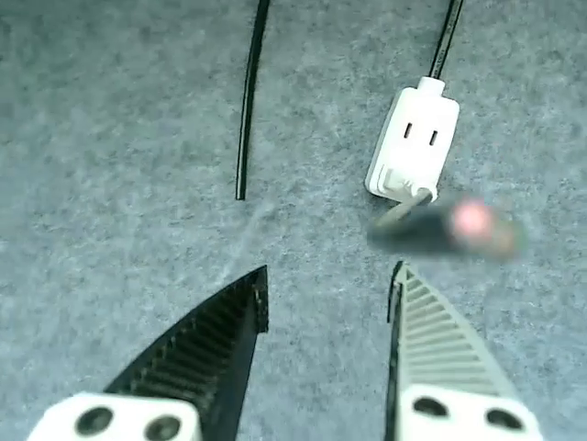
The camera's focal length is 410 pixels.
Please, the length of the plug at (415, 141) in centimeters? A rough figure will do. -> 6
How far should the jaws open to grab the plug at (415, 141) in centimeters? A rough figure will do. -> 3
